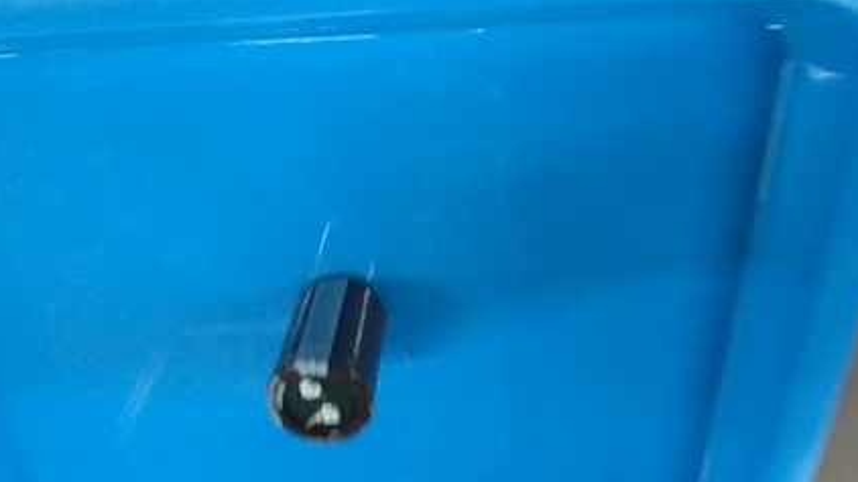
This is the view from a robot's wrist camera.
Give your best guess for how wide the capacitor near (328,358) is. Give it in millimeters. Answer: 28mm
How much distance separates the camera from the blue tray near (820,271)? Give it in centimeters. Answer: 21cm
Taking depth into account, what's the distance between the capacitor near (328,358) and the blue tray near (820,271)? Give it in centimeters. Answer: 14cm
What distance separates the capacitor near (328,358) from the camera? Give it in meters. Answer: 0.21m
